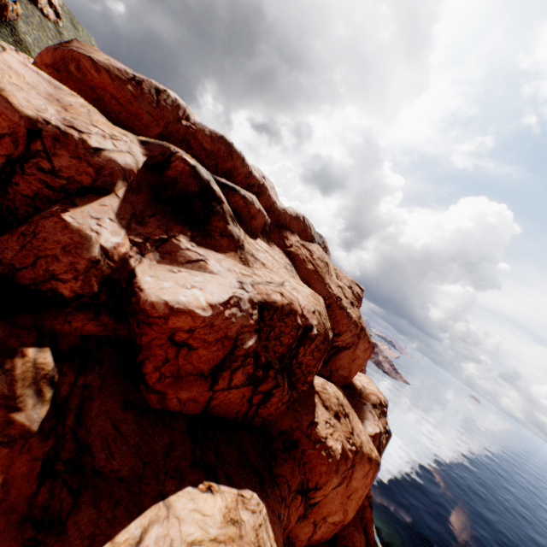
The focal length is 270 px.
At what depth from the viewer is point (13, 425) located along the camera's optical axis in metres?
9.73

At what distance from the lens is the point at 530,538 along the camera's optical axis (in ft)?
222

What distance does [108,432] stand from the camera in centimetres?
1177

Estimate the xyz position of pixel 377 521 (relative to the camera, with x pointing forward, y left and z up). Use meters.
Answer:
(41.09, -15.60, -37.31)

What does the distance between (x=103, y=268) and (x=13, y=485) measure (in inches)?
344

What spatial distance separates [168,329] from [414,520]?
59.2 meters

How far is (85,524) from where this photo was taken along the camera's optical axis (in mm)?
9367

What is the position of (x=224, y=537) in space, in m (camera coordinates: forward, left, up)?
(10.66, 1.92, -10.28)

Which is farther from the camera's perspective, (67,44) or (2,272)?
(67,44)

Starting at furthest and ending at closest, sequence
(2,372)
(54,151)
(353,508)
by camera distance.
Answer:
(353,508)
(54,151)
(2,372)

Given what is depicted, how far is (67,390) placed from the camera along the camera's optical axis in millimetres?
11500

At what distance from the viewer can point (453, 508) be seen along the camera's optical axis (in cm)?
5806

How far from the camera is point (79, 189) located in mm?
15484

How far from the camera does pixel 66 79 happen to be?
22.4 m

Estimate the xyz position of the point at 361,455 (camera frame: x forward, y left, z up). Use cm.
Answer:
(2572, -832, -1708)

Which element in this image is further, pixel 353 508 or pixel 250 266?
pixel 353 508

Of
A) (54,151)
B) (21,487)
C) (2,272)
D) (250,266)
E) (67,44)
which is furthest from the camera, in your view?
(67,44)

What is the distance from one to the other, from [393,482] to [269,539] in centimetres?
5523

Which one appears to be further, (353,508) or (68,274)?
(353,508)

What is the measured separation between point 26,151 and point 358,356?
1563 inches

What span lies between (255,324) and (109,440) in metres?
8.85

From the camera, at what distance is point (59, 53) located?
71.2 ft

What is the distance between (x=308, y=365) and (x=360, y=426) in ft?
45.4
